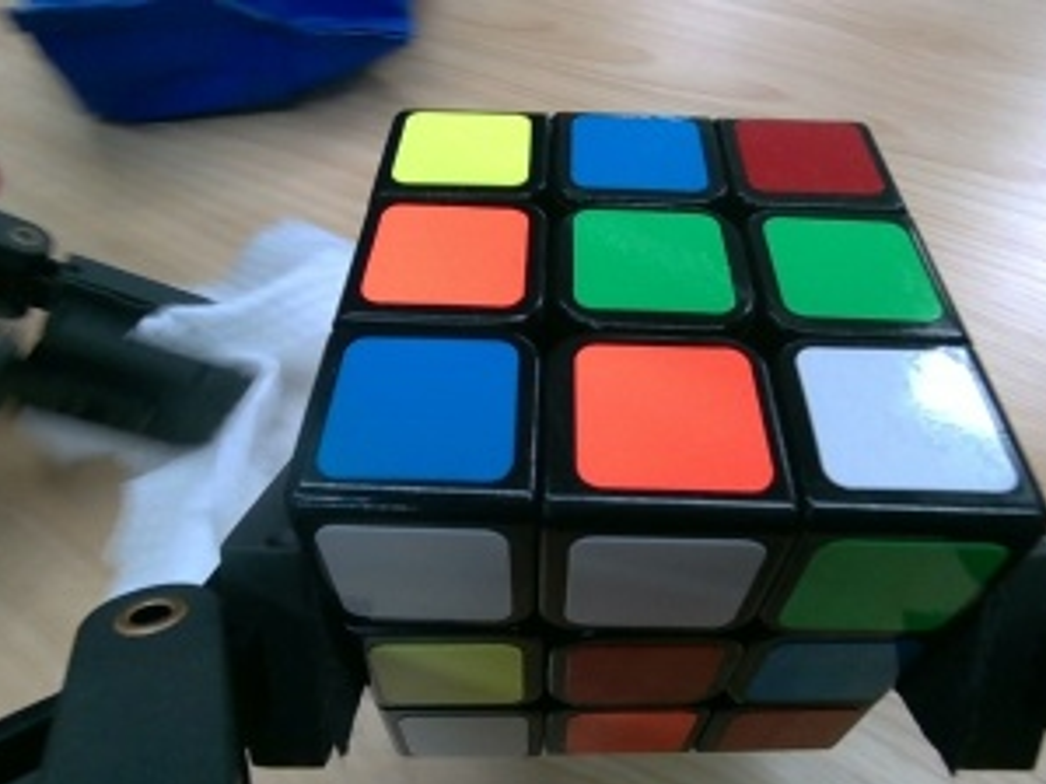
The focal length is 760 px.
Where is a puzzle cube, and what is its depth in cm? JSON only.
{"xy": [652, 278], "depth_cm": 7.0}
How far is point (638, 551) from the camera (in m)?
0.059
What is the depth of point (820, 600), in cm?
6.5
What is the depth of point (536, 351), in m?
0.065
